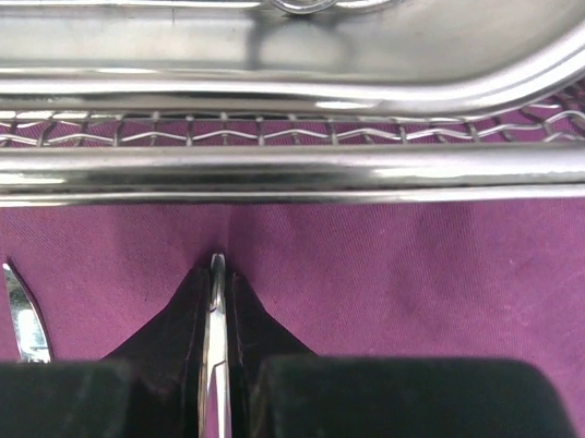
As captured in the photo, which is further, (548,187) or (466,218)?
(466,218)

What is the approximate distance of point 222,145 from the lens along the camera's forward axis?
2.44 inches

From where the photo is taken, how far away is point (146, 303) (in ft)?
0.487

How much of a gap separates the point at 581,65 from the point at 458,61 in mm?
16

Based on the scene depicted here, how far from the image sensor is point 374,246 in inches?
5.87

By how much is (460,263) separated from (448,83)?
9.7 centimetres

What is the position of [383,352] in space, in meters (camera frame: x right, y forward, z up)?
(0.033, 0.177, -0.049)

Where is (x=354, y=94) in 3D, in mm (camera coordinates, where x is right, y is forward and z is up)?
(9, 70, 18)

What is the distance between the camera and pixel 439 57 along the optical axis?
80 millimetres

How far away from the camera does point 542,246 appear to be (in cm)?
16.0

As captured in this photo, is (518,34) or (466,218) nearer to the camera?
(518,34)

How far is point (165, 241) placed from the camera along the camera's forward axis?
5.35 inches

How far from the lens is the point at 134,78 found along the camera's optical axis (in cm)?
6.7

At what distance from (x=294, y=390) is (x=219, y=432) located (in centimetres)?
17.0

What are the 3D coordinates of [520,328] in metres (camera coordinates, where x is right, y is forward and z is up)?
(0.080, 0.180, -0.039)

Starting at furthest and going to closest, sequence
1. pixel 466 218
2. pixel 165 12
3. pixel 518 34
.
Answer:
pixel 466 218 > pixel 165 12 > pixel 518 34

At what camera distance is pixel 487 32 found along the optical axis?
80 millimetres

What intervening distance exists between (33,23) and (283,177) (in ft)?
0.244

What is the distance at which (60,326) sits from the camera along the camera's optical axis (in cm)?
14.8

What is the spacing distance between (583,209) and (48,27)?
155 mm

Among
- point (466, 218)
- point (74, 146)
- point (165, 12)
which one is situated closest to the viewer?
point (74, 146)

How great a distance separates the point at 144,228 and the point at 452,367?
0.111 metres

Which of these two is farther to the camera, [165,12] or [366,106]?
[165,12]
